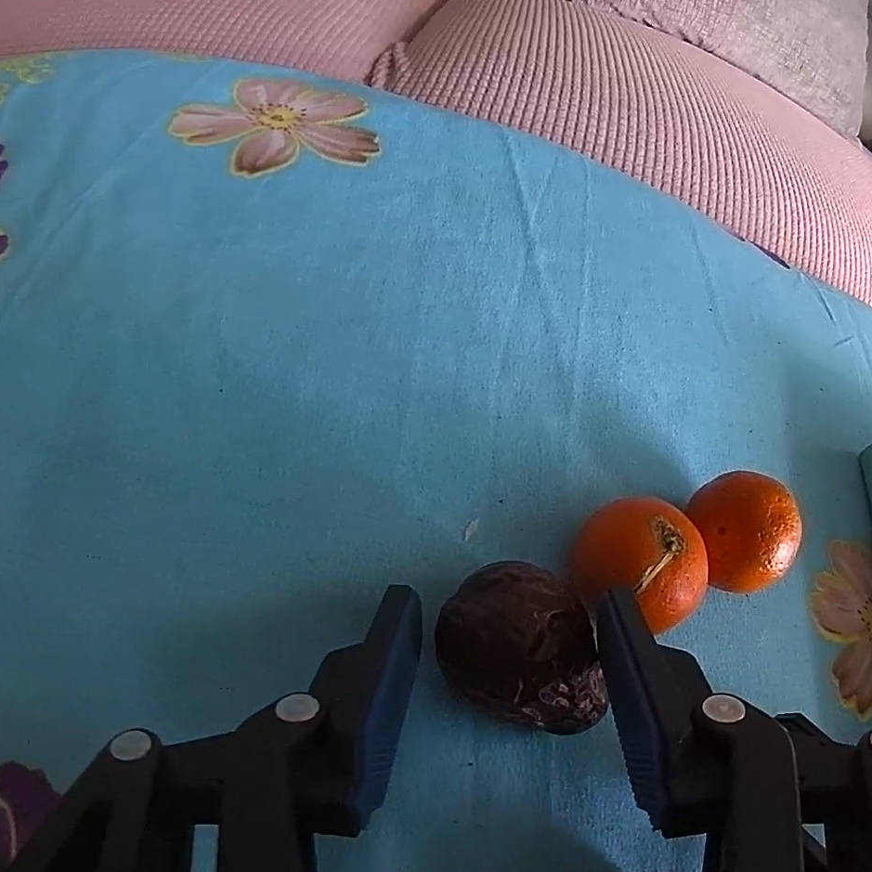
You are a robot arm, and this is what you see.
Input: How far are the blue flowered cloth at x=134, y=360 and the dark wrinkled fruit at x=516, y=641 from each other? A rough figure will do. Answer in a sentence.
Output: The distance of the blue flowered cloth at x=134, y=360 from the dark wrinkled fruit at x=516, y=641 is about 12 cm.
Input: Does the dark wrinkled fruit at x=516, y=641 measure less than 1 cm from side to side?
Output: no
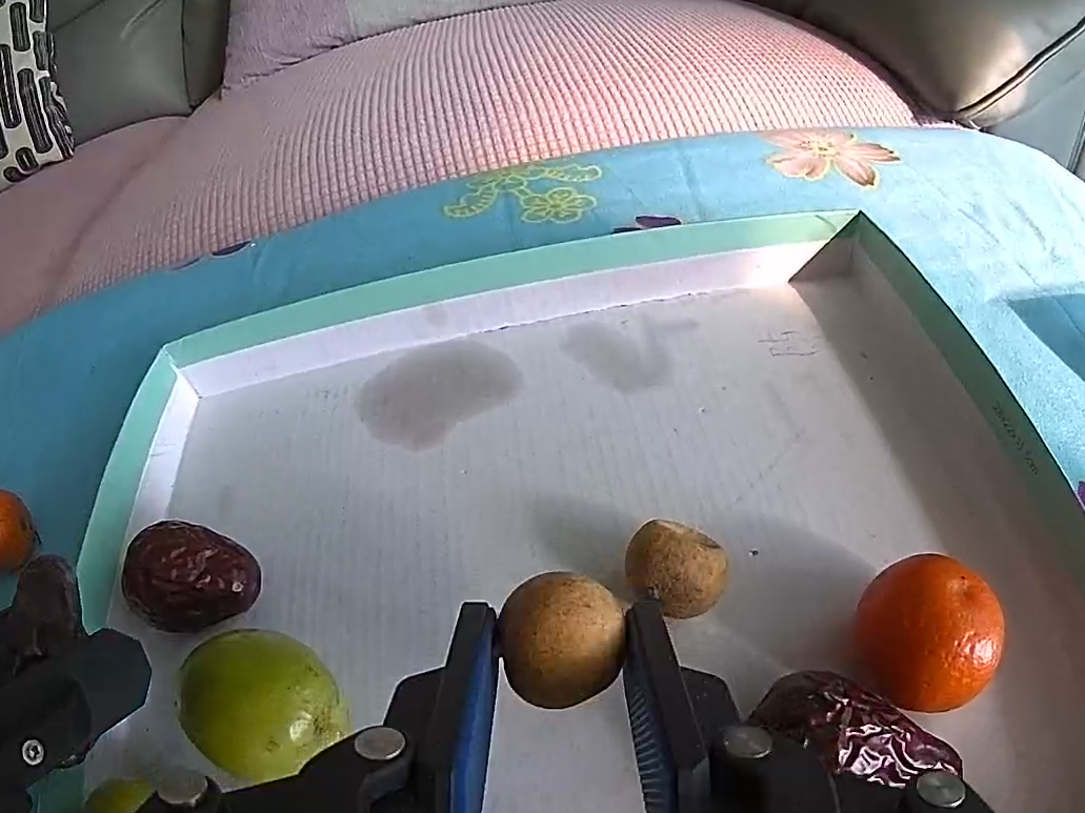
Input: How far are the small orange at x=926, y=623 and the round brown fruit at x=564, y=623 from each other? A rough figure will do. Answer in a sentence.
Output: The distance of the small orange at x=926, y=623 from the round brown fruit at x=564, y=623 is about 8 cm.
Input: Does the round brown fruit at x=564, y=623 measure less than 1 cm from side to side?
Output: no
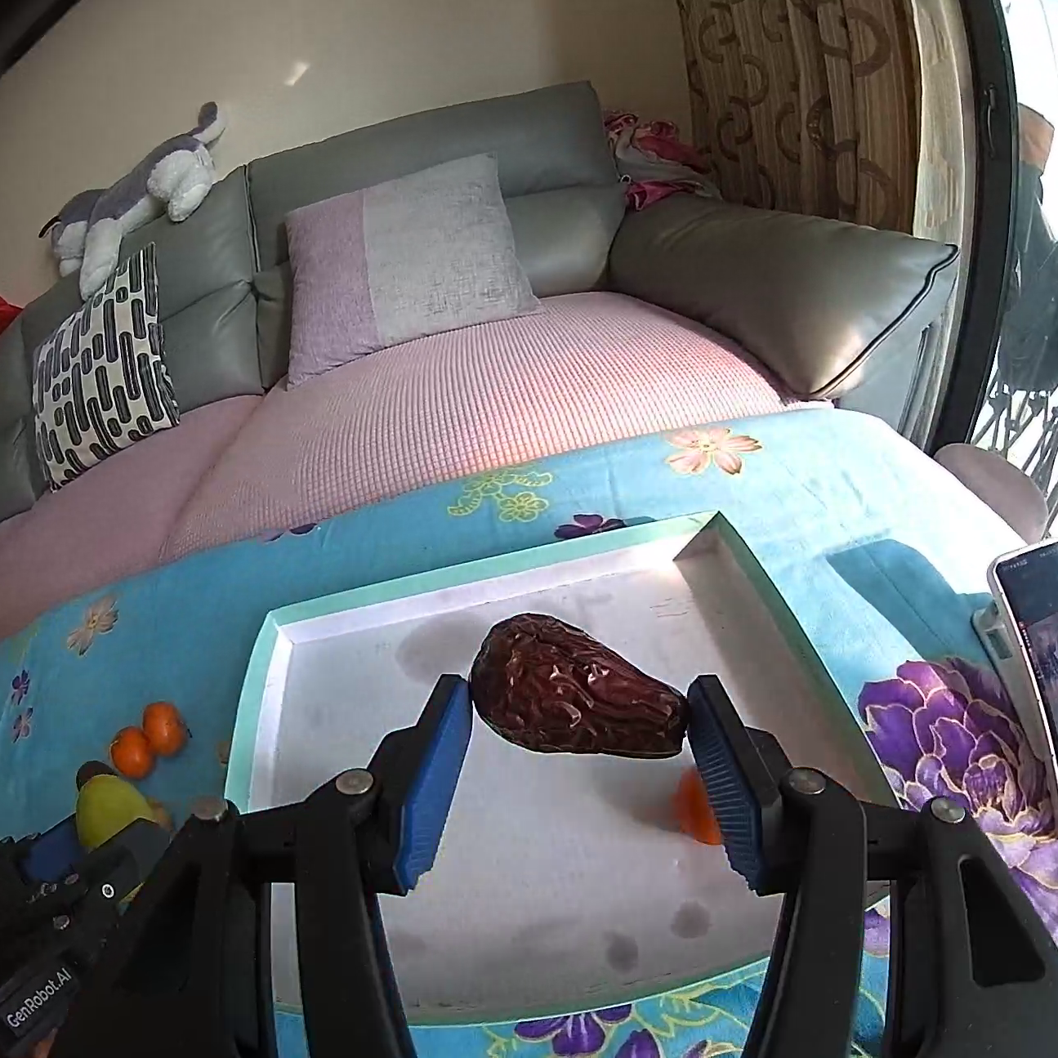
Input: How far are the dark date at x=546, y=687 and the white tray at x=565, y=894 from each other? A rough figure will do. Answer in a sentence.
Output: The distance of the dark date at x=546, y=687 from the white tray at x=565, y=894 is about 13 cm.
Input: Does the dark date measure less than 1 cm from side to side?
Output: no
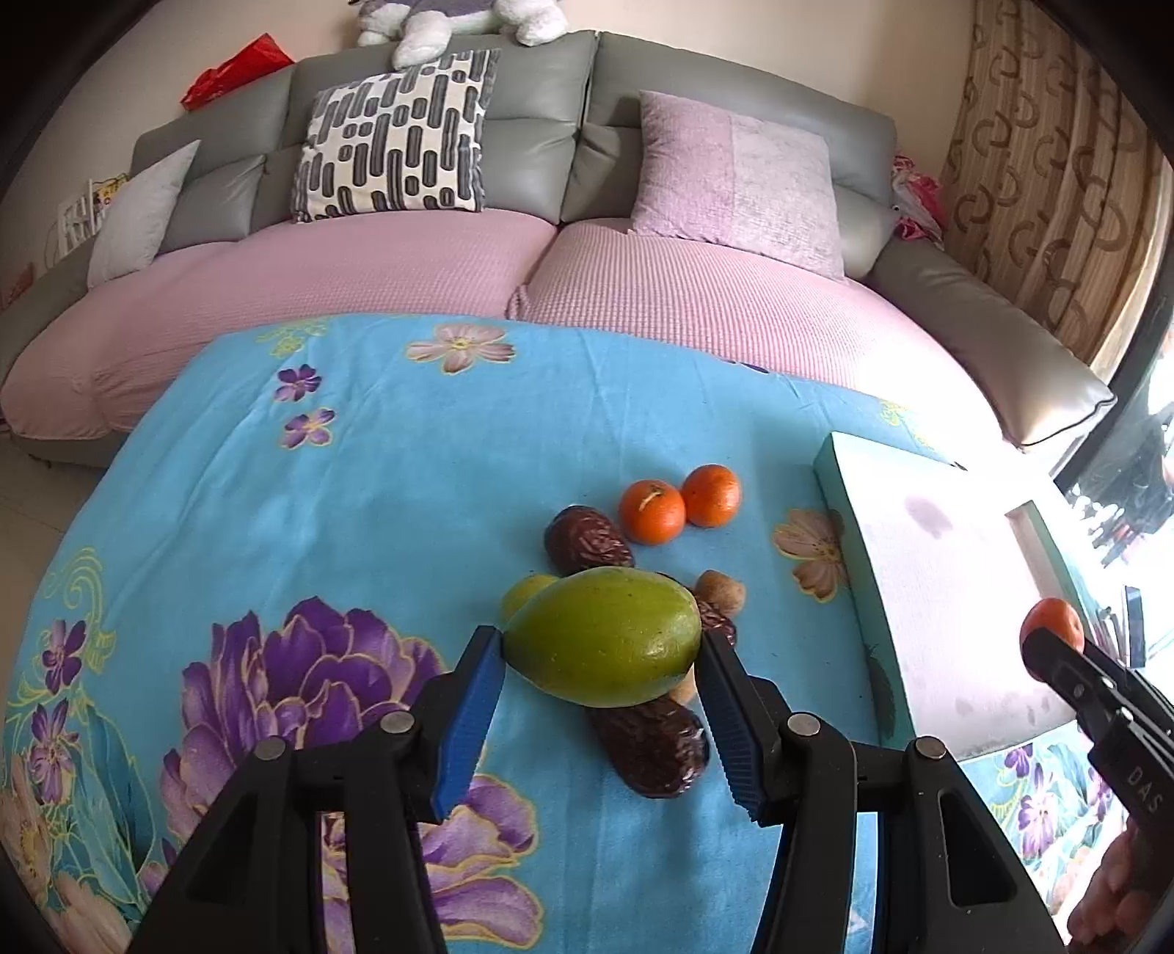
Input: How far are the blue flowered cloth at x=299, y=538 and the big purple flower at x=312, y=684 from each other? A rough figure will do. Answer in a sentence.
Output: The distance of the blue flowered cloth at x=299, y=538 from the big purple flower at x=312, y=684 is about 8 cm.
Input: Does the orange at x=650, y=505 measure less than 8 cm from side to side?
Output: yes
